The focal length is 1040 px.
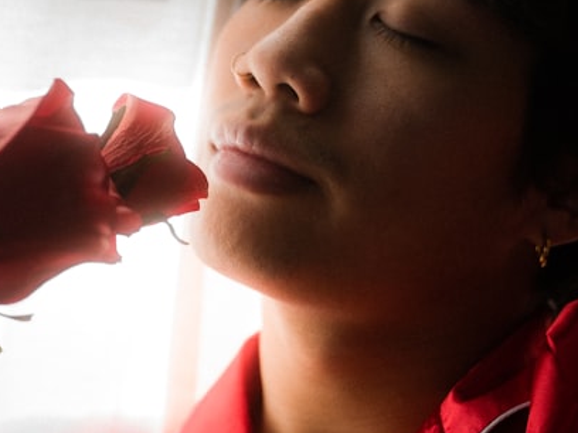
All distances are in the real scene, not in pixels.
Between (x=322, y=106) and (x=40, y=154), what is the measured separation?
407 millimetres

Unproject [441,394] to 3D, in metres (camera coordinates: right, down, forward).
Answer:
(0.13, 0.15, 0.89)

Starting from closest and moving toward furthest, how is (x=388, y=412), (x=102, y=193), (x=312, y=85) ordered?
(x=102, y=193)
(x=312, y=85)
(x=388, y=412)

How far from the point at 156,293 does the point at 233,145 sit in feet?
1.03

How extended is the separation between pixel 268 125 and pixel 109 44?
0.27 meters

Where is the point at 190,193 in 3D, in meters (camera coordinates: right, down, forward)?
(-0.04, -0.01, 0.43)

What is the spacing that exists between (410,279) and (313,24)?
0.69 ft

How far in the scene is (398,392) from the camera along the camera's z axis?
0.89 meters

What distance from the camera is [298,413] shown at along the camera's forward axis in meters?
0.93

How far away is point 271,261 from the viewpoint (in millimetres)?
770

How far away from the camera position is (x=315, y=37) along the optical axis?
77cm

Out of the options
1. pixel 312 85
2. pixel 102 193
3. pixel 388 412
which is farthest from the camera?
pixel 388 412

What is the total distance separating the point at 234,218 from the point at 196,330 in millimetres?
361

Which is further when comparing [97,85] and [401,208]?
[97,85]

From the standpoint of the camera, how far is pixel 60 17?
93 centimetres

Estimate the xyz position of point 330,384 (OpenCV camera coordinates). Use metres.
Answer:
(0.04, 0.14, 0.91)

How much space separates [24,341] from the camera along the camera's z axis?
1.00 metres

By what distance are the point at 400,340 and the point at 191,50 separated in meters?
0.34

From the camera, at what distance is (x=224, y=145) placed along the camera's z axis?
2.59 feet

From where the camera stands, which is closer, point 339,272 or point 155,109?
point 155,109

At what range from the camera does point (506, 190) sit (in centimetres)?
85

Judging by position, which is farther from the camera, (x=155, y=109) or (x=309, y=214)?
(x=309, y=214)

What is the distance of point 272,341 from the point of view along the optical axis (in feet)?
3.13
